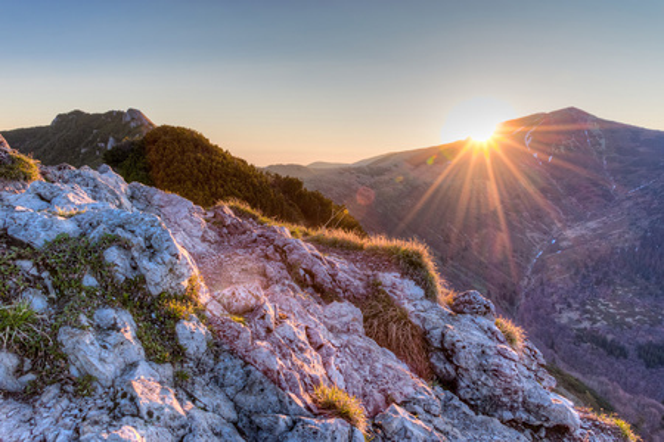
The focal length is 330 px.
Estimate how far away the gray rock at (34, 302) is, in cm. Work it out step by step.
Endpoints: (26, 289), (46, 310)
Real size ~ 31.8 cm
Size in pixels = sqrt((46 - 26)**2 + (310 - 289)**2) = 29 px
Distance = focal length * real size / size in pixels = 330 * 31.8 / 29 = 361.9 cm
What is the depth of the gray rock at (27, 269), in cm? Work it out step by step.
Endpoints: (15, 261), (39, 273)
Real size ~ 32.2 cm
Size in pixels = sqrt((39 - 15)**2 + (273 - 261)**2) = 27 px
Distance = focal length * real size / size in pixels = 330 * 32.2 / 27 = 393.6 cm
